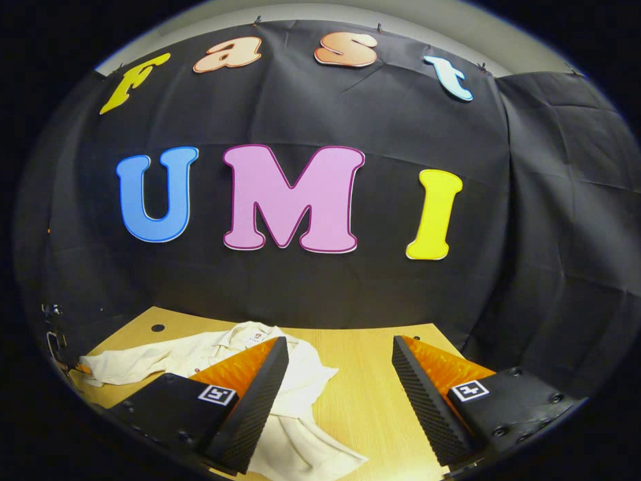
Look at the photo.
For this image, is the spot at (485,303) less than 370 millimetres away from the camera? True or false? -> false
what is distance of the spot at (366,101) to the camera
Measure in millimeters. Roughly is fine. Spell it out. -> five hundred four millimetres
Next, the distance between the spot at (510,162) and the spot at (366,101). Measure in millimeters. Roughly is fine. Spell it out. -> six hundred twenty-nine millimetres
